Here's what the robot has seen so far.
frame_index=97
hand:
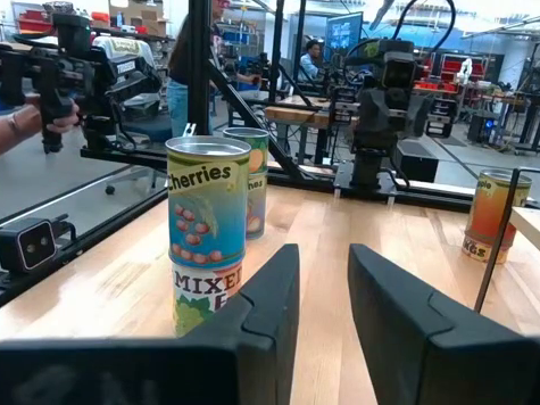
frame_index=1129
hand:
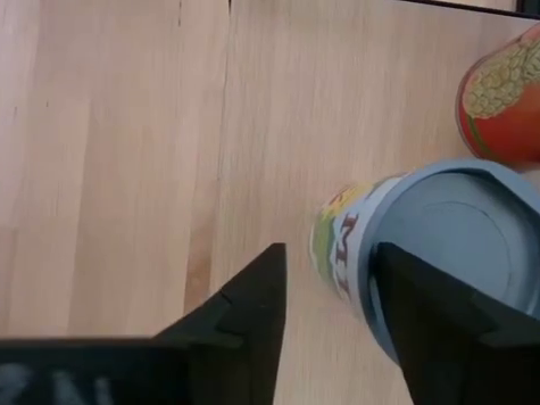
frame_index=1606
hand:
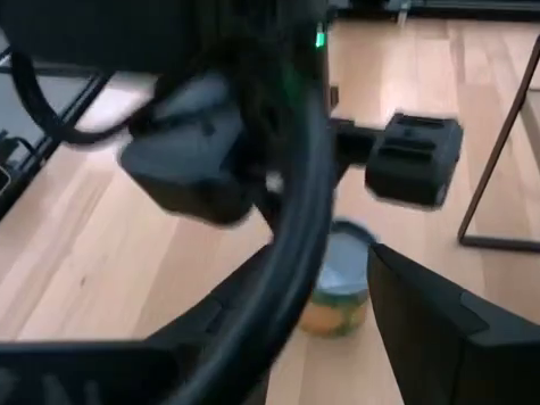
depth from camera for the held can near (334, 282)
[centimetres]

~24.4 centimeters

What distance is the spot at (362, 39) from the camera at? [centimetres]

~53.8 centimeters

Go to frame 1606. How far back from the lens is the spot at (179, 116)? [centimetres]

~14.8 centimeters

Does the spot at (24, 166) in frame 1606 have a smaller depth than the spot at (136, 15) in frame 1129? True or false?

false

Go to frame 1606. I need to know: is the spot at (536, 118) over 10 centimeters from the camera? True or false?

true

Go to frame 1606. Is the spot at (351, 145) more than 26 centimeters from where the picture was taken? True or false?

false

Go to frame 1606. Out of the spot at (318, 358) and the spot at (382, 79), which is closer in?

the spot at (318, 358)

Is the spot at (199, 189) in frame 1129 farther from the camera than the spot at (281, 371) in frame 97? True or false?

true

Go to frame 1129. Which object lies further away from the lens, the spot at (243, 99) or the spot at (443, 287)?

the spot at (243, 99)

